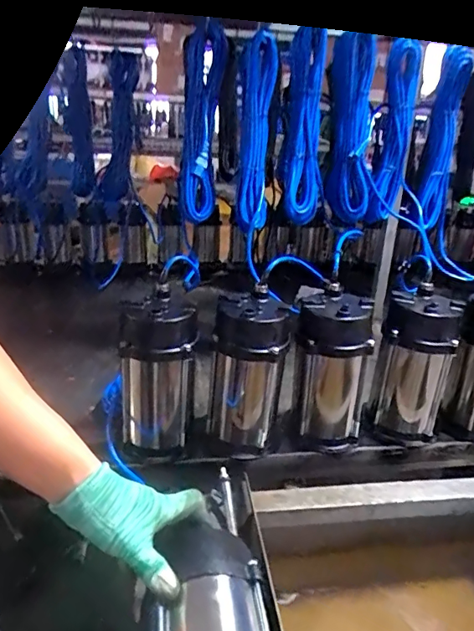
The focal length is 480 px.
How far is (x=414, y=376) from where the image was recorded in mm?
890

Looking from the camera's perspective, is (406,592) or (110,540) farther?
(406,592)

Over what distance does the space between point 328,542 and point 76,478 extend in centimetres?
45.7

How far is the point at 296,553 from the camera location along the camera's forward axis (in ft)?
2.426

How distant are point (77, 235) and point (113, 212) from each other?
0.149 m

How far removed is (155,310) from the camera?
0.697 metres

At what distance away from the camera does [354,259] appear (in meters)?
1.795

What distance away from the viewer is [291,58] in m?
0.948

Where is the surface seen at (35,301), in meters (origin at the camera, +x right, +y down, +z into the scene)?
(-0.646, -0.044, 1.546)

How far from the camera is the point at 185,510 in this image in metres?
0.511

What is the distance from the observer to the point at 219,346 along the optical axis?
735 millimetres

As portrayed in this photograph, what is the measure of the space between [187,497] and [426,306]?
480 mm

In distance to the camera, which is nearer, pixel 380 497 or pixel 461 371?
pixel 380 497

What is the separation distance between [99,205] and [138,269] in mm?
258

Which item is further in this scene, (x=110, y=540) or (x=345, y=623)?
(x=345, y=623)

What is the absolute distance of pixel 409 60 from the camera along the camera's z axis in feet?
2.759

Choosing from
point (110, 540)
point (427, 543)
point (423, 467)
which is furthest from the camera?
point (423, 467)

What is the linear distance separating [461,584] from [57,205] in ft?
4.714

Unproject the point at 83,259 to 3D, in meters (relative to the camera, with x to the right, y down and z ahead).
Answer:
(-0.508, -0.187, 1.591)

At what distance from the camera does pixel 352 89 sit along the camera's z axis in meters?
0.891

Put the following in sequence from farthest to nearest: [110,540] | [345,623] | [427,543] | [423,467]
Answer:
[423,467] → [427,543] → [345,623] → [110,540]

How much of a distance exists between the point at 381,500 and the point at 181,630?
38.7cm

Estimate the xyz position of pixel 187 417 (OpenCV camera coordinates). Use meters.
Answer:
(-0.082, 0.167, 0.792)
